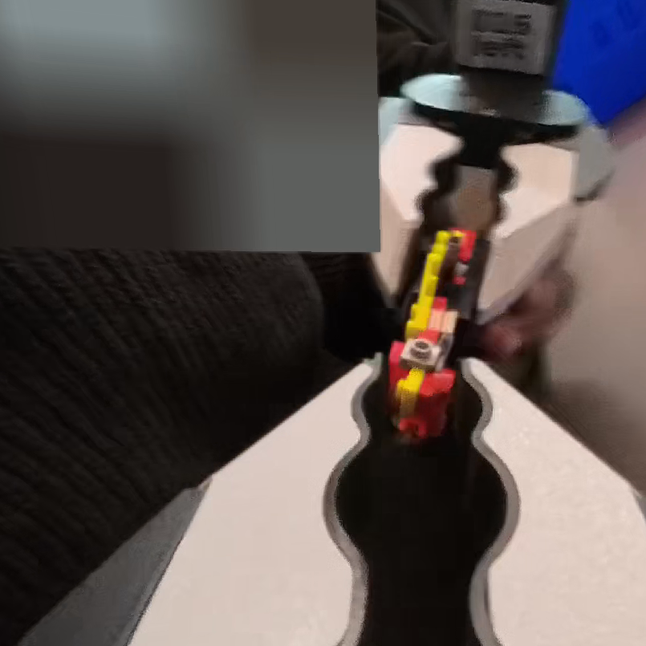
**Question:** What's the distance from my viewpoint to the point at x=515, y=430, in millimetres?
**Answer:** 102 millimetres

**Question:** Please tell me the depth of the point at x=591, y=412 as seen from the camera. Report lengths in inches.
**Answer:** 11.0 inches

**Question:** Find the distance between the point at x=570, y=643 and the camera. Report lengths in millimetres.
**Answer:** 63 millimetres

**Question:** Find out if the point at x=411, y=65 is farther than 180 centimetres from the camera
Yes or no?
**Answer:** no

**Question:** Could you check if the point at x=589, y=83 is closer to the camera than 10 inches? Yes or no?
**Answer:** no

